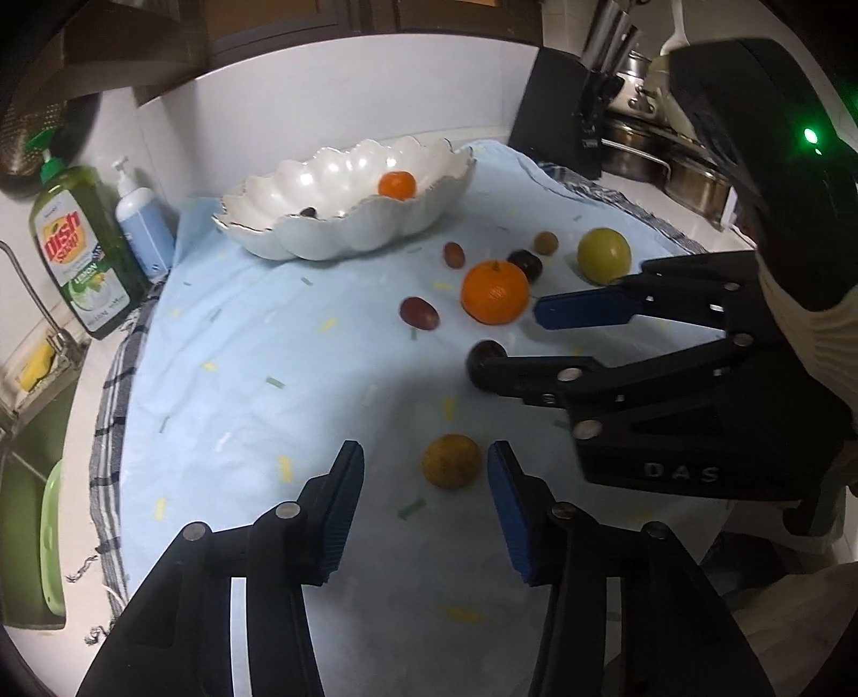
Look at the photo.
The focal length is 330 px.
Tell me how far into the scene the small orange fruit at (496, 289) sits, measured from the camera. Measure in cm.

I'd say 20.4 cm.

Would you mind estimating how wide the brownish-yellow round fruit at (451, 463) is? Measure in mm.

Around 27 mm, I'd say.

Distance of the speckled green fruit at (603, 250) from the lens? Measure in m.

The depth is 0.222 m.

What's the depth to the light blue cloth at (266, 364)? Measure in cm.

About 21.1 cm.

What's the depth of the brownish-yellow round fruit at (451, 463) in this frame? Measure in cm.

It's about 14.2 cm away.

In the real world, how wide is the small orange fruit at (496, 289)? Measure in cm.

Somewhere near 4.6 cm.

